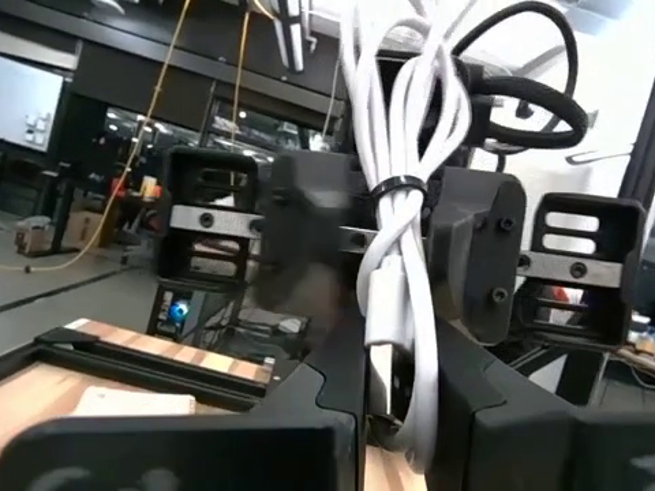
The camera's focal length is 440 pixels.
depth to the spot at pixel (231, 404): 60 cm
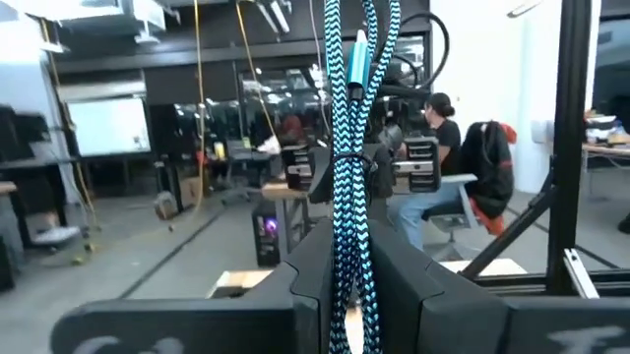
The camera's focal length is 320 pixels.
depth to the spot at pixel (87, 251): 326 cm
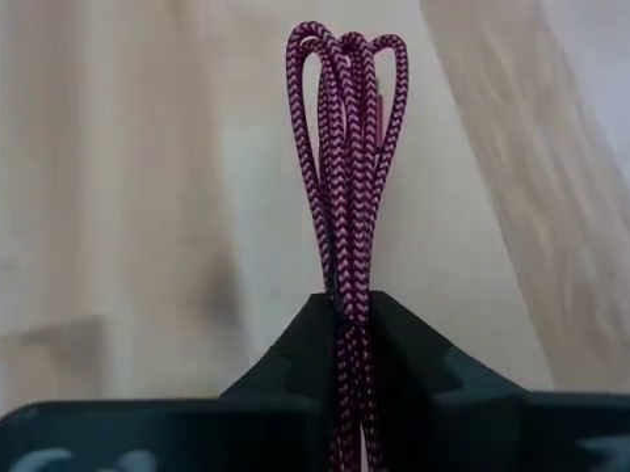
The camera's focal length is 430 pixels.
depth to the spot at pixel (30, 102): 15 cm
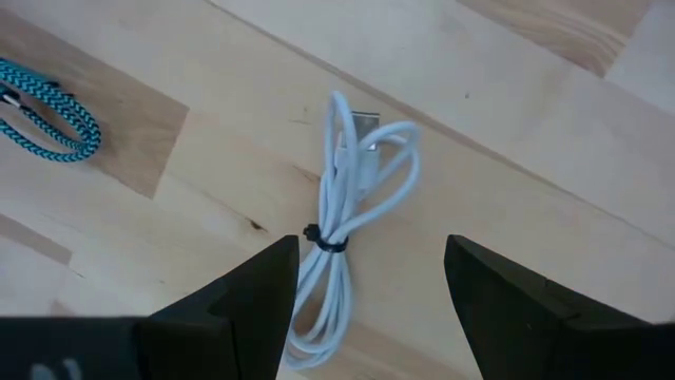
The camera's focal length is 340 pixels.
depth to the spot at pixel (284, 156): 15 cm
